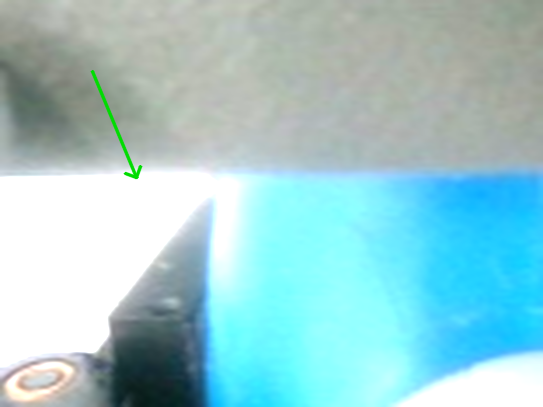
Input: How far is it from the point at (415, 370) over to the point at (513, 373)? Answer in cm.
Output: 0.9 centimeters
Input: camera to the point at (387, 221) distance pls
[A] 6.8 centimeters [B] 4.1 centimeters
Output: [A]
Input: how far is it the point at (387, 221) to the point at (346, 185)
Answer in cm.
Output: 0.5 centimeters
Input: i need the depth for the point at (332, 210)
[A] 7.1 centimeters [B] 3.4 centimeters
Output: [A]
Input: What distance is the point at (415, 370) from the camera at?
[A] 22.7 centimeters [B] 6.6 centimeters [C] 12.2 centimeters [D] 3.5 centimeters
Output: [B]
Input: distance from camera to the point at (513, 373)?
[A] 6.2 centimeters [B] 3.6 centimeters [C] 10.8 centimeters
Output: [A]
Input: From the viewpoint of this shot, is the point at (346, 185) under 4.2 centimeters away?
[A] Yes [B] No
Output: [B]
